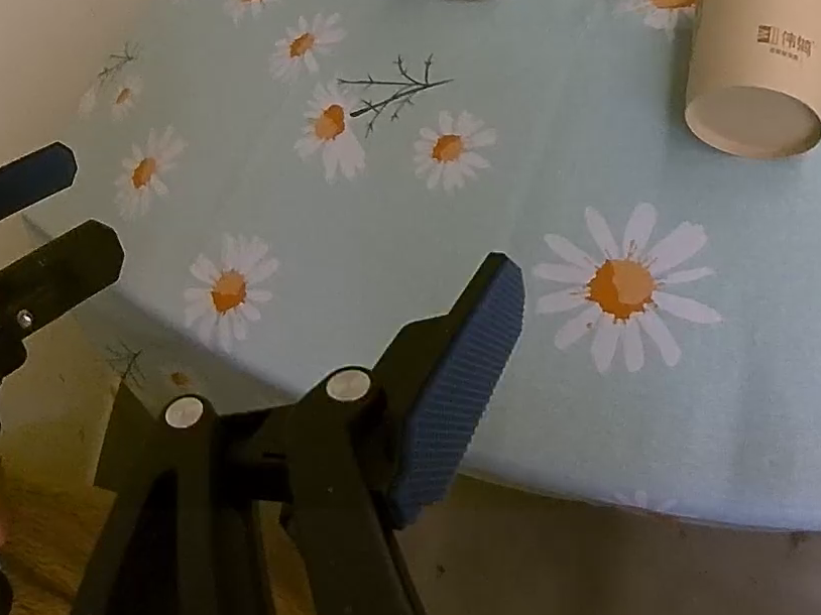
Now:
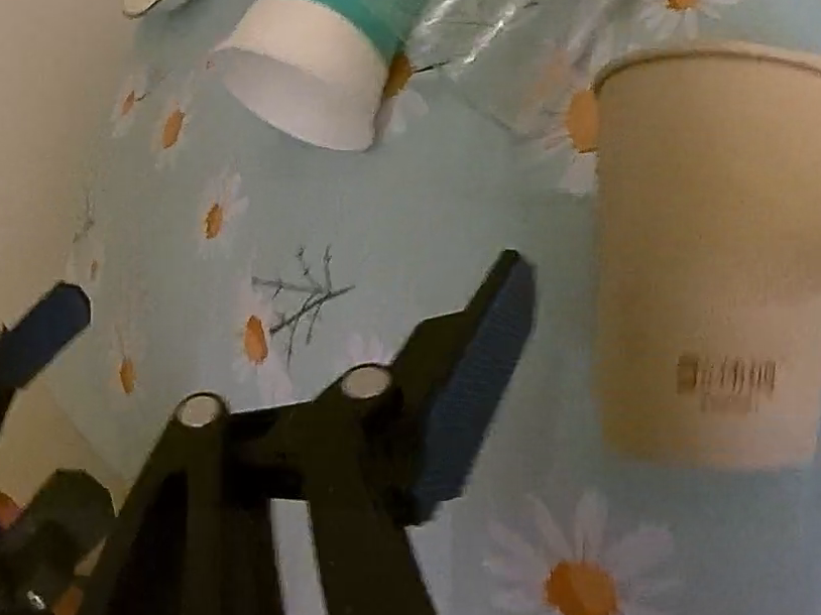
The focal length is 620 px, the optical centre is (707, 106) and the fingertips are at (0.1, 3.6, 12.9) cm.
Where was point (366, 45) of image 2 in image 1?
out of view
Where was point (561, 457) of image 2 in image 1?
[622, 182]
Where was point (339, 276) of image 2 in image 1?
[438, 74]
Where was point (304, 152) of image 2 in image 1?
out of view
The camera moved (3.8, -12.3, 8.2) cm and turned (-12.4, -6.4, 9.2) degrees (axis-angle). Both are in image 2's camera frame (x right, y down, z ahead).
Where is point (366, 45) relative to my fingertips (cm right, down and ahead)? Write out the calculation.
In image 1: out of view, so can't triangulate
Estimated depth: about 19.9 cm
Right of the camera: about -12.3 cm
Down from the camera: about -2.2 cm
Offset = (right, down, depth) - fingertips = (-12.3, -2.2, 19.9) - (0.1, 3.6, 12.9) = (-12.4, -5.8, 7.0) cm
Between the fingers? no
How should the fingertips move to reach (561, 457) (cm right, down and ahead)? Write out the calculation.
In image 1: (622, 182)
Lens distortion: too large to triangulate
Estimated depth: about 15.8 cm
Right of the camera: about -4.3 cm
Down from the camera: about 10.3 cm
Offset = (right, down, depth) - fingertips = (-4.3, 10.3, 15.8) - (0.1, 3.6, 12.9) = (-4.4, 6.7, 2.9) cm
Between the fingers? no
